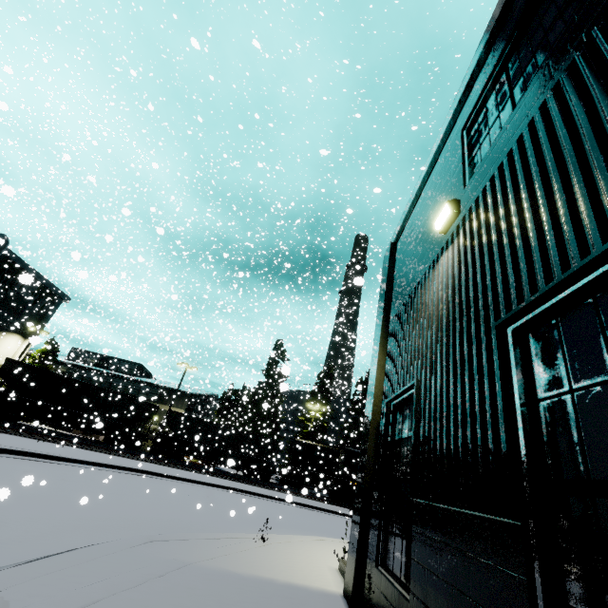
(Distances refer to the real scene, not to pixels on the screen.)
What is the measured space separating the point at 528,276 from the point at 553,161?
1.00 m

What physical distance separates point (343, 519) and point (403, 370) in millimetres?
20463

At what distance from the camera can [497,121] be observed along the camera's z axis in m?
4.18

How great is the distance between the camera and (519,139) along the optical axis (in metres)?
3.21

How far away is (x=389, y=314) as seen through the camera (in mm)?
7348

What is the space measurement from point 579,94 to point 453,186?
2482 millimetres

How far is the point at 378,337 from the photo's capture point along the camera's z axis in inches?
284

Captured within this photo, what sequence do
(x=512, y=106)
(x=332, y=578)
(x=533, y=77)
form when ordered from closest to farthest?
(x=533, y=77), (x=512, y=106), (x=332, y=578)

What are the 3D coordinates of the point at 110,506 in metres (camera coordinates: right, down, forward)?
(-5.36, 5.62, 8.42)

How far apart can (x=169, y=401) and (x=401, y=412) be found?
39.9 m

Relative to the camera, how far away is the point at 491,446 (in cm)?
255

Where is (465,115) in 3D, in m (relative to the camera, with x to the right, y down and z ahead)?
(2.71, -3.18, 5.12)

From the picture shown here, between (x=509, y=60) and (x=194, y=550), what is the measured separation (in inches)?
372

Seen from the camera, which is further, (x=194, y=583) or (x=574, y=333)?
(x=194, y=583)

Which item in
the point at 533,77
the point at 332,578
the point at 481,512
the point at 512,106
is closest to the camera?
the point at 481,512

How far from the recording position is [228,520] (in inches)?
422

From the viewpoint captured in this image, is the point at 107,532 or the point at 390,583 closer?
the point at 390,583

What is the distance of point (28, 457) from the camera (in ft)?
41.2

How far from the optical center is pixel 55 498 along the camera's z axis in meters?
7.87

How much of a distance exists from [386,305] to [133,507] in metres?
9.38

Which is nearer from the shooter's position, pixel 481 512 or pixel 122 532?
pixel 481 512

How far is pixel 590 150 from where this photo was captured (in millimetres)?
2189

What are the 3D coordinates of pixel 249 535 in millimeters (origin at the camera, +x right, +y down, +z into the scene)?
(-1408, 5963, 7836)
